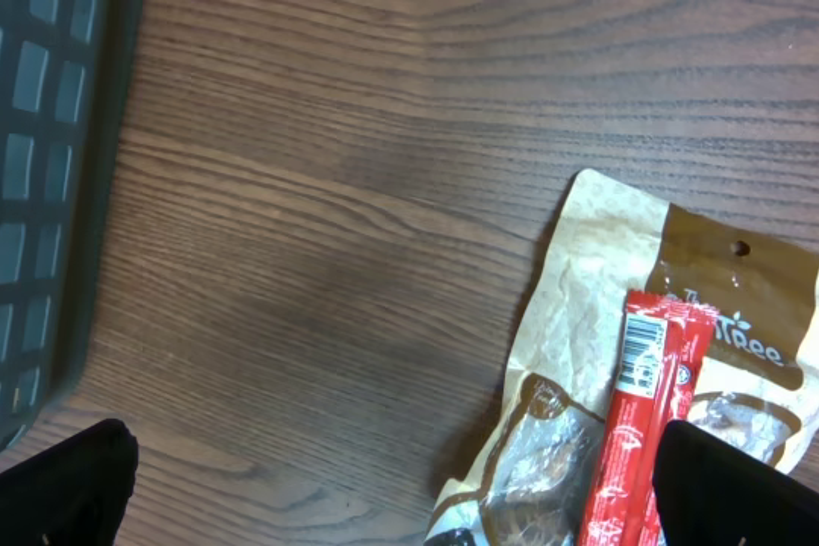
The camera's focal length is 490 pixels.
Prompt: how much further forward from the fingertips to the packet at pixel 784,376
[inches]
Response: 3.7 inches

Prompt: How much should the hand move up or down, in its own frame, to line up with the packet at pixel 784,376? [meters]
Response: Down: 0.057 meters

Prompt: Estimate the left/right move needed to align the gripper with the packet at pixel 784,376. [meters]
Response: Right: 0.168 meters

